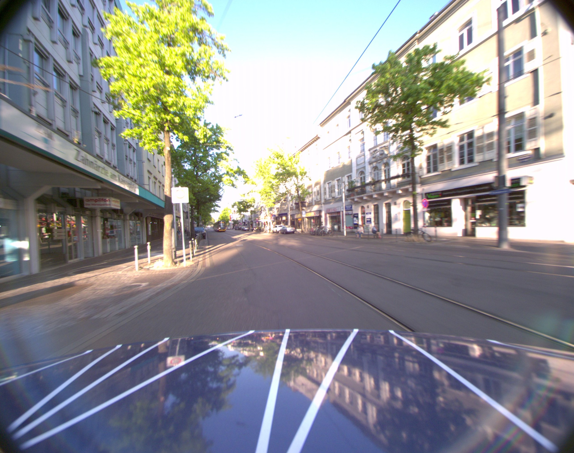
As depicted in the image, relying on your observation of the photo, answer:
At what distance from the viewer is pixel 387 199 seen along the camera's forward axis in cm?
2078

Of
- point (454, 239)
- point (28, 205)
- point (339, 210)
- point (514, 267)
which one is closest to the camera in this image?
point (514, 267)

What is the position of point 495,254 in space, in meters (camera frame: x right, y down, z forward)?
(9.60, 1.17, 9.33)

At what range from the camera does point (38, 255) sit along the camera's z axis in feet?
24.0

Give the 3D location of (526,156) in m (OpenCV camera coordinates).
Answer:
(13.82, -4.20, 11.67)

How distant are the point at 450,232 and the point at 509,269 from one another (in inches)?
426

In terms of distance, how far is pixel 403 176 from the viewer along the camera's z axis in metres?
17.7

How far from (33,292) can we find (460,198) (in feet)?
72.3

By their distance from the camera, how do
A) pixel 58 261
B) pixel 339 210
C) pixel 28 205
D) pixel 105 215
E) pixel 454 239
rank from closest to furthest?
pixel 28 205
pixel 58 261
pixel 105 215
pixel 454 239
pixel 339 210

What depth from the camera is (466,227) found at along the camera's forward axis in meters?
15.2

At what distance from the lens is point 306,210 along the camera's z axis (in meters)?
37.3

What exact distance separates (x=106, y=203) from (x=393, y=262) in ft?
43.4

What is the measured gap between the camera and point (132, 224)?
19.5 meters

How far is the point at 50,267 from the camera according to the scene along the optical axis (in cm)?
885

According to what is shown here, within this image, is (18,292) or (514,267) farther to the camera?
(514,267)

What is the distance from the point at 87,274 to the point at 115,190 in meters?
3.61

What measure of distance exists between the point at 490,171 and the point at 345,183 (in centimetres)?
1504

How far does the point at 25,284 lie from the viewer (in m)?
6.34

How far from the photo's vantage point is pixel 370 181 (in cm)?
2284

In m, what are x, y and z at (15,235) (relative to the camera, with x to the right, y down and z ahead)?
(-9.00, 0.22, 6.66)

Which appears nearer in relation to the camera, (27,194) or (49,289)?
(49,289)

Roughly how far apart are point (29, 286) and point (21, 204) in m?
2.90

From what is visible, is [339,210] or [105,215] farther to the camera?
[339,210]
